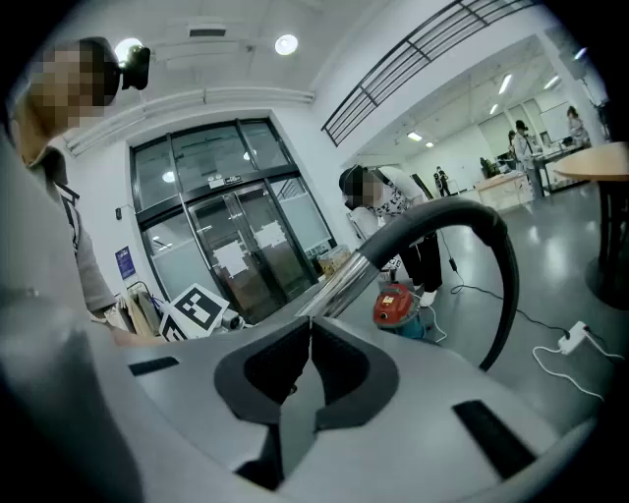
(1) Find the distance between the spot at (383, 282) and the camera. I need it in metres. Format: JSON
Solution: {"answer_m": 1.08}
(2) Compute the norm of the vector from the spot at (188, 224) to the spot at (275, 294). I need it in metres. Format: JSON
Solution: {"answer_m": 2.05}
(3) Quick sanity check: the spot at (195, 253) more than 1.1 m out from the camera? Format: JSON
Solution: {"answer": true}
